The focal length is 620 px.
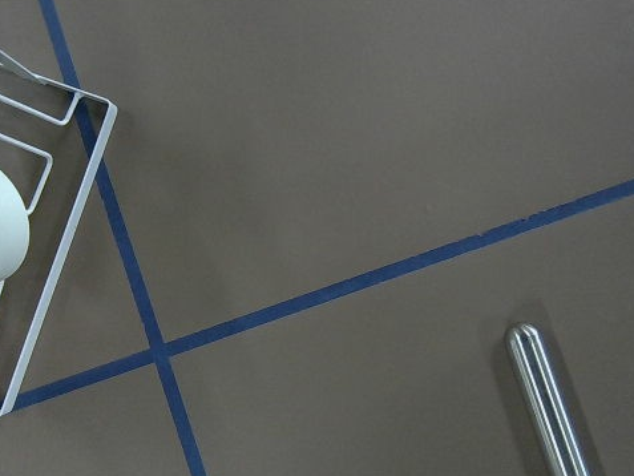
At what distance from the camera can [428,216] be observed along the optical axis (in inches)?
16.76

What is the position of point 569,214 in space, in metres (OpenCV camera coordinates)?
(0.172, -0.016, 0.424)

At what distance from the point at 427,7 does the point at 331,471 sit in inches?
12.85

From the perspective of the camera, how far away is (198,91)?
1.424 ft

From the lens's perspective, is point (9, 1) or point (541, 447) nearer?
point (541, 447)

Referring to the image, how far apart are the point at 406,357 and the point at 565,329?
109mm

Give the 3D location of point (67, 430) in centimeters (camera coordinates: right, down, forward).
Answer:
(-17.1, 13.1, 42.0)

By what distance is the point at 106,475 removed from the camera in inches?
16.43

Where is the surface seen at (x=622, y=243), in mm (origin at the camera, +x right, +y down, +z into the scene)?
(208, 4, 422)

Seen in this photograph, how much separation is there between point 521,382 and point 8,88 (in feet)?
1.333

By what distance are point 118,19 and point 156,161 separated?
10.6 cm

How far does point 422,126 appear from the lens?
0.430 meters

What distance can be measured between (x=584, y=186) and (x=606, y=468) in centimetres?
18.9

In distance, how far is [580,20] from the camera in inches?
17.06

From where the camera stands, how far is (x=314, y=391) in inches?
16.49

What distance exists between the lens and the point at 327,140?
1.412 ft

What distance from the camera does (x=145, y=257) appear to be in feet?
1.401

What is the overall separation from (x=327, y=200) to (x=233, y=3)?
0.156 metres

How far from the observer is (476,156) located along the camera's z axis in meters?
0.428
